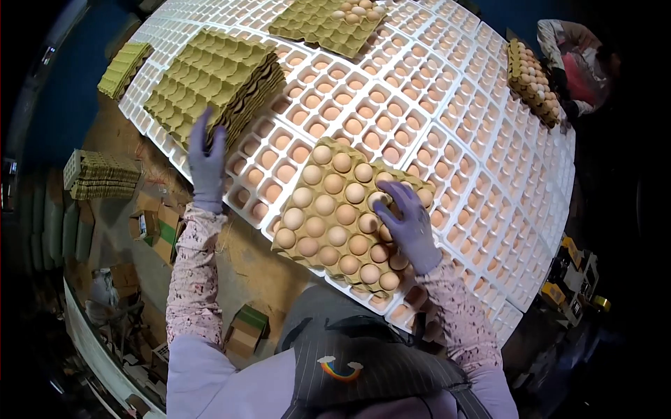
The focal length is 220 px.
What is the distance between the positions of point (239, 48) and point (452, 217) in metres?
0.648

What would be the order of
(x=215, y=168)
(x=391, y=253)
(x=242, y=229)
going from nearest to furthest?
(x=215, y=168), (x=391, y=253), (x=242, y=229)

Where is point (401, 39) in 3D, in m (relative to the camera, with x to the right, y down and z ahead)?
(0.245, -0.540, 0.506)

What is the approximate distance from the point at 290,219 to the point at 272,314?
3.855 ft

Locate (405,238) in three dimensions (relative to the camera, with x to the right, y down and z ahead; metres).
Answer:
(0.121, 0.050, 0.309)

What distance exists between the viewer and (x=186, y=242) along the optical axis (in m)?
0.286

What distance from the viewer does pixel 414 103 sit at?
19.07 inches

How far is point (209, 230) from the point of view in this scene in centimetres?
29.8

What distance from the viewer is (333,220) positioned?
17.74 inches

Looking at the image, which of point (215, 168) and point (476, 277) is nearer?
point (215, 168)

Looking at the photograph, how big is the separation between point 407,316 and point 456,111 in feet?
1.971

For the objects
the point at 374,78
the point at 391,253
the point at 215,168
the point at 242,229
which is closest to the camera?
the point at 215,168

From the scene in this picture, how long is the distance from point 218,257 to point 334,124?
131.5cm

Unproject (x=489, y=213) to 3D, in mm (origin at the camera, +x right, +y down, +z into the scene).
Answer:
(471, 22, 489)

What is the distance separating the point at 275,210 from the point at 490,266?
61.9 cm

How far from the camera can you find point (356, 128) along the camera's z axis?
512 millimetres

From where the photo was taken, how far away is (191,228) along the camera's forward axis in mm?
291

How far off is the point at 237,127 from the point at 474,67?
766 mm

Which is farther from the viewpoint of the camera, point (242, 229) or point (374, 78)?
point (242, 229)

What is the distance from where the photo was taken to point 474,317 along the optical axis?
0.265 metres

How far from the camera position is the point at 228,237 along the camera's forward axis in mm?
1367

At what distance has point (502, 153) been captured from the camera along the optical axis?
0.484 m

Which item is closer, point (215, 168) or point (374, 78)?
point (215, 168)
